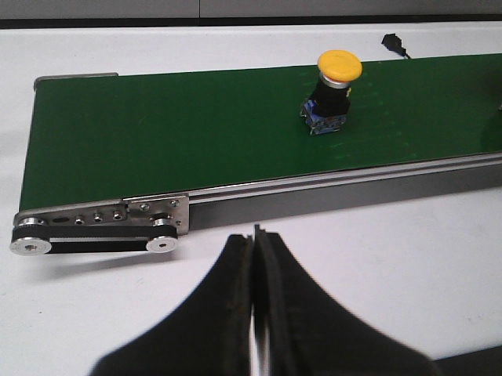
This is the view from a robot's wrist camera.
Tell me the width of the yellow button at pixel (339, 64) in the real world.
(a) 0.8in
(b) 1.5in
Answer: (b)
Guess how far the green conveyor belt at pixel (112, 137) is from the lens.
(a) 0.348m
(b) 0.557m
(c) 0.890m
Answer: (a)
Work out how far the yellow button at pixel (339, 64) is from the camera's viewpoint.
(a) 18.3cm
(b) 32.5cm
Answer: (b)
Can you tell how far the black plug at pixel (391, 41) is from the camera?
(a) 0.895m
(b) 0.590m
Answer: (b)
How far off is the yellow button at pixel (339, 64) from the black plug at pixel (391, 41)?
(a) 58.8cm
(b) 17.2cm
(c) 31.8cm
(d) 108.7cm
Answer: (c)
